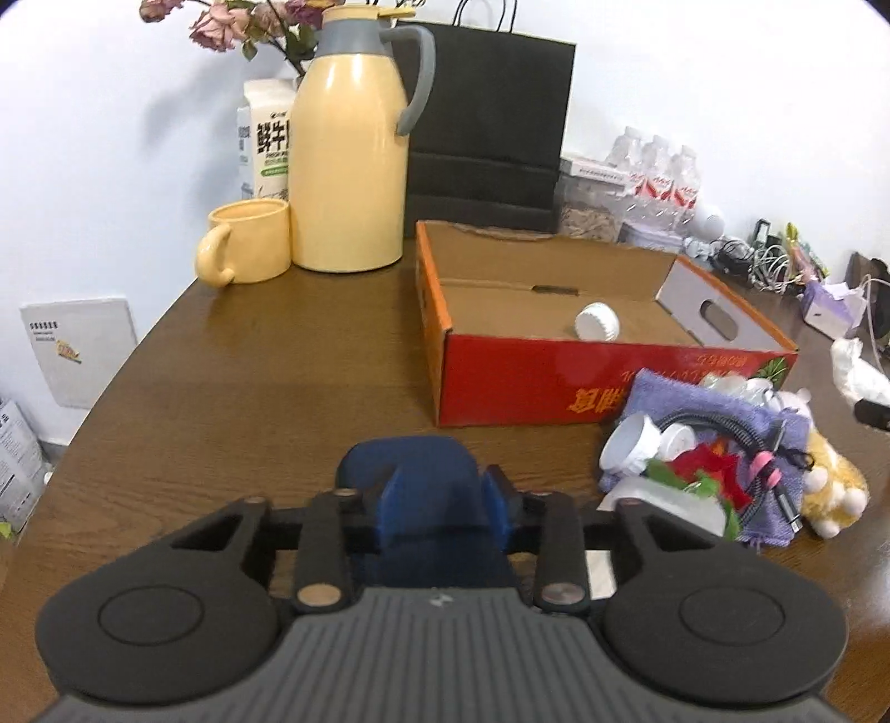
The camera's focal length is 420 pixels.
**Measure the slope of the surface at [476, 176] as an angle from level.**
~87 degrees.

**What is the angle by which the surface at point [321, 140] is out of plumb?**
~1 degree.

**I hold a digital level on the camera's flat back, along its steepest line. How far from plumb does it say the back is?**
~34 degrees.

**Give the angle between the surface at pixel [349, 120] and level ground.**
~85 degrees.

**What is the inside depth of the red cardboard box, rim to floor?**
~0.07m.

